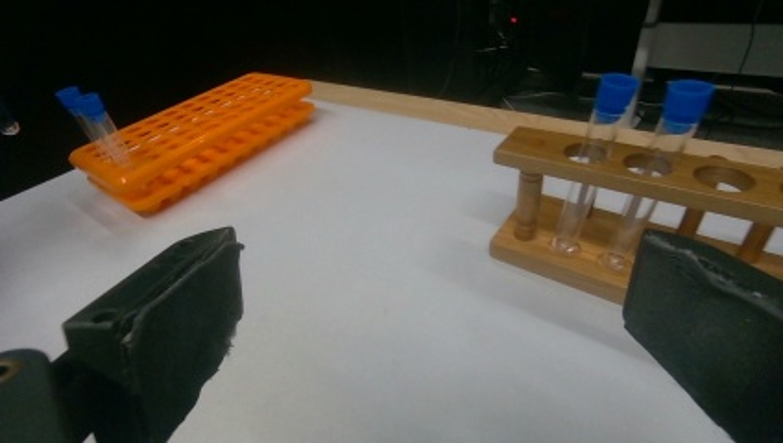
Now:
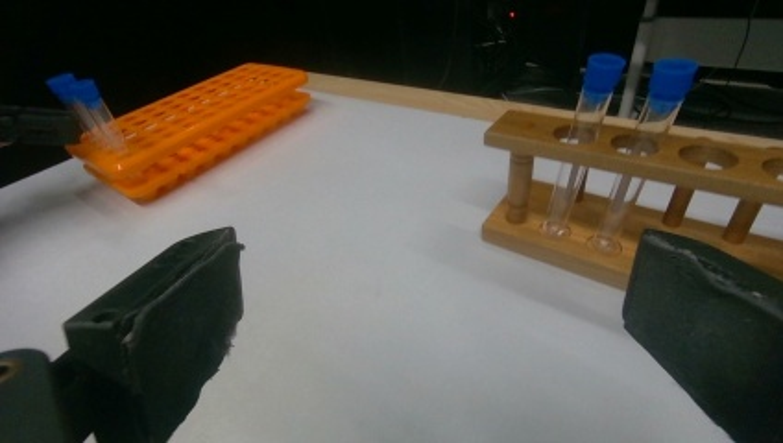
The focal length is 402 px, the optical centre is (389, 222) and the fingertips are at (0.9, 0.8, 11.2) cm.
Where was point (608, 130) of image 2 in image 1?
[621, 149]
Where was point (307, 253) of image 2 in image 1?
[310, 267]
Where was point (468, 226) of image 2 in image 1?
[475, 242]
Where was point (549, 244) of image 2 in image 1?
[559, 262]
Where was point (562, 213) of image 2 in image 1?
[572, 229]
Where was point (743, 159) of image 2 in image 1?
[760, 181]
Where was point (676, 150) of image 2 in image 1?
[691, 171]
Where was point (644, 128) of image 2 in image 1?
[658, 148]
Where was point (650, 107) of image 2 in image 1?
[665, 128]
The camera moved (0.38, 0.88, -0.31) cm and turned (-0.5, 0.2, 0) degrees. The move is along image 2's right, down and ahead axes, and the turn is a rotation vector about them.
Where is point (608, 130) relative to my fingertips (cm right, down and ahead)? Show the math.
In image 1: (621, 149)
Lens distortion: small
Corrected for the turn = (621, 149) rotated by (0.5, -0.2, 0) degrees = (620, 146)
Shift in y = 146 − 130 = 16 px
Pixels from centre = 146 − 222 = -76 px
Depth = (focal length × move down − pixels from centre × move ahead) / shift = (402 × 0.88 − (-76) × (-0.31)) / 16 = (353.76 − 23.56) / 16 = 330.2 / 16 = 20.6 cm
Right of the camera = (x − centre x) × depth / focal length = (608 − 389) × 20.6 / 402 = 11.2 cm
Down from the camera = (y − centre y) × depth / focal length = (130 − 222) × 20.6 / 402 = -4.7 cm
From the fingertips = (right, down, depth) − fingertips = (11.2, -4.7, 20.6) − (0.9, 0.8, 11.2) = (10.3, -5.5, 9.4) cm
Between the fingers? no
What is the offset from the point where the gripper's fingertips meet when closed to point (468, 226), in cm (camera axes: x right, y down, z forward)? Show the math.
In image 1: (475, 242)
Lens distortion: small, but the point shifts too little to triangulate reliably
Depth ≈ 30.0 cm
Right of the camera = (x − centre x) × depth / focal length = (468 − 389) × 30.0 / 402 = 5.9 cm
Down from the camera = (y − centre y) × depth / focal length = (226 − 222) × 30.0 / 402 = 0.3 cm
From the fingertips = (right, down, depth) − fingertips = (5.9, 0.3, 30.0) − (0.9, 0.8, 11.2) = (5.0, -0.5, 18.8) cm
Between the fingers? no
